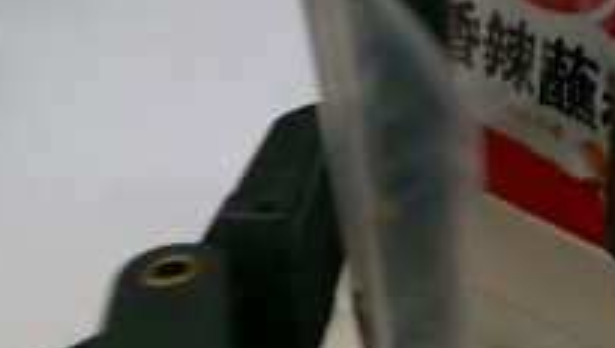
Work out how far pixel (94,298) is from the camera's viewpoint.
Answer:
Roughly 32.2 cm from the viewpoint.
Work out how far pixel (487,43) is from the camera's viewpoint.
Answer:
Roughly 21.0 cm from the viewpoint.
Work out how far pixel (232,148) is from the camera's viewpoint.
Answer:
Roughly 37.2 cm from the viewpoint.
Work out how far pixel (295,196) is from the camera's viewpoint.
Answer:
Roughly 7.8 cm from the viewpoint.
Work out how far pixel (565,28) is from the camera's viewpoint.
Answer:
Roughly 17.7 cm from the viewpoint.
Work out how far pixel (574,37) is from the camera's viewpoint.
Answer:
Roughly 17.6 cm from the viewpoint.
